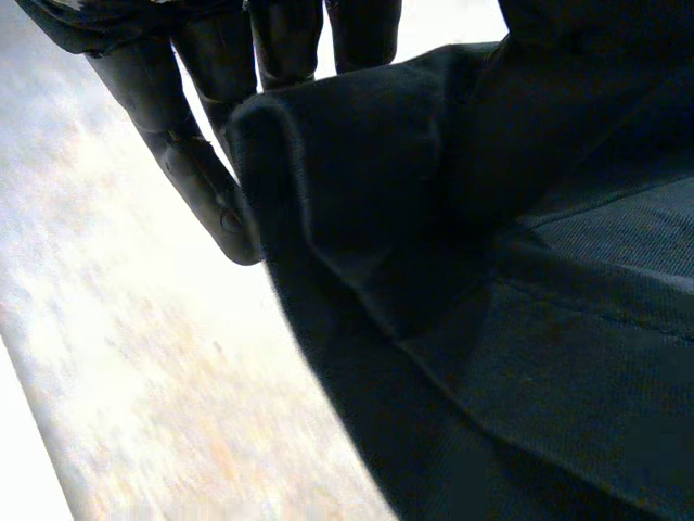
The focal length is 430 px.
**Question:** Camera distance of point (132, 370)?
**Answer:** Approx. 620mm.

**Question:** Compute the depth of point (50, 130) in camera coordinates.
**Answer:** Approx. 667mm.

**Question:** depth from camera for point (151, 246)
**Answer:** Approx. 649mm.

**Question:** what is distance of point (253, 304) to the camera
**Answer:** Approx. 647mm.

**Question:** what depth is point (111, 194) at
**Answer:** Approx. 657mm.

